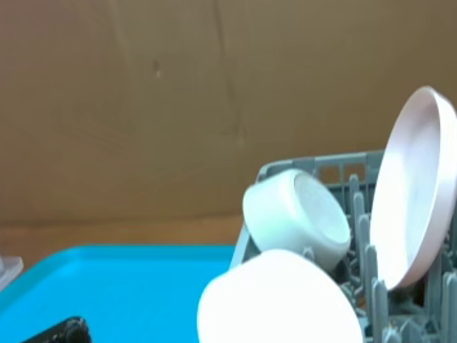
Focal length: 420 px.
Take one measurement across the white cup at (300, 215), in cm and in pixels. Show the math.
Physical size ≈ 10.7 cm
Edge pixels: (244, 199), (348, 230)
Apparent size = √((348 - 244)² + (230 - 199)²) = 109 px
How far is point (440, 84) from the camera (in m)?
0.56
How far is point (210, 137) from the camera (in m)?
0.62
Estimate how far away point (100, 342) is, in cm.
41.3
